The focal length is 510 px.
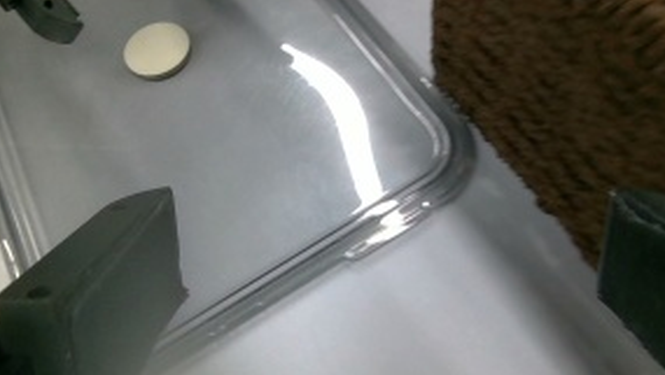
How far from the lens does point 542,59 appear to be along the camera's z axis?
159mm

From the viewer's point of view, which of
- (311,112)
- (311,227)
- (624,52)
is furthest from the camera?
(311,112)

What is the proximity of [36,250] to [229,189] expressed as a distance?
0.092 metres

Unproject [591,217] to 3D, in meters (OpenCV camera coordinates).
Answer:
(0.094, 0.011, 0.182)

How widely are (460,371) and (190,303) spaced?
111 mm

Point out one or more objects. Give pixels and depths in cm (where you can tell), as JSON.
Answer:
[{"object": "small cream round disc", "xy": [159, 47], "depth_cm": 26.6}, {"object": "brown wicker basket", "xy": [575, 75], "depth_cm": 14.8}, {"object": "clear shallow tray", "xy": [318, 133]}]

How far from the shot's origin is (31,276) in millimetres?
67

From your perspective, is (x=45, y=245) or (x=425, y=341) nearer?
(x=425, y=341)

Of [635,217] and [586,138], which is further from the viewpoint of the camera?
[586,138]

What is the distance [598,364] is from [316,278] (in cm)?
11.0

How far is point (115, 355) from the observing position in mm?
72

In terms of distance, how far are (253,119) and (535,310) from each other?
150 millimetres

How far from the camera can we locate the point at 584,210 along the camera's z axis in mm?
184

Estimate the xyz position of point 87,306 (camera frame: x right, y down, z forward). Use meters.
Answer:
(-0.031, 0.015, 0.065)

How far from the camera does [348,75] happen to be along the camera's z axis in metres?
0.249

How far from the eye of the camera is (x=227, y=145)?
0.241m

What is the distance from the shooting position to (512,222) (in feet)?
0.687

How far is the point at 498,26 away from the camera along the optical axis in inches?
6.79
